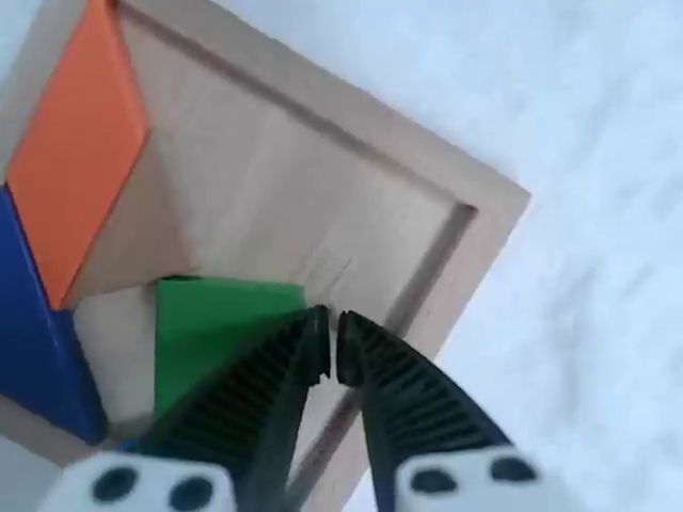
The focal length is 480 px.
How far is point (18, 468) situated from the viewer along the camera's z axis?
0.129m

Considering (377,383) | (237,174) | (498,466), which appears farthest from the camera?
(237,174)

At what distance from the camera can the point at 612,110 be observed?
12.1 cm

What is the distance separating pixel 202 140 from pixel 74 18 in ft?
0.131

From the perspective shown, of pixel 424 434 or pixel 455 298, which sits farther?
pixel 455 298

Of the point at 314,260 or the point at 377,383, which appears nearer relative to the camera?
the point at 377,383

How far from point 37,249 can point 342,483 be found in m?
0.098

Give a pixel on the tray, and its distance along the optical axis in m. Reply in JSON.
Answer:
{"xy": [321, 95], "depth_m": 0.116}

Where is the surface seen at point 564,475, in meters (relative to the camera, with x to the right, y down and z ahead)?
(0.059, 0.061, 0.134)

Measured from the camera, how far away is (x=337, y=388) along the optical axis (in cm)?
12.8

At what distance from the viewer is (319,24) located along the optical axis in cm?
11.7

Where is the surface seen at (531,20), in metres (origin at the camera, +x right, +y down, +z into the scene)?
(0.044, -0.058, 0.118)

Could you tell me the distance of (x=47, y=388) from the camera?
0.408 feet

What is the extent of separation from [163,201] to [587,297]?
0.367ft

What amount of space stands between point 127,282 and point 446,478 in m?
0.090

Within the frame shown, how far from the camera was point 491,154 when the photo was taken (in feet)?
0.400

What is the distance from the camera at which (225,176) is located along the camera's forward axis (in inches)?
4.73

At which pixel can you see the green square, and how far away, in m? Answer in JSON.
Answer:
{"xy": [215, 321], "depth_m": 0.121}

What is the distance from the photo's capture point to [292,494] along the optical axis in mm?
132
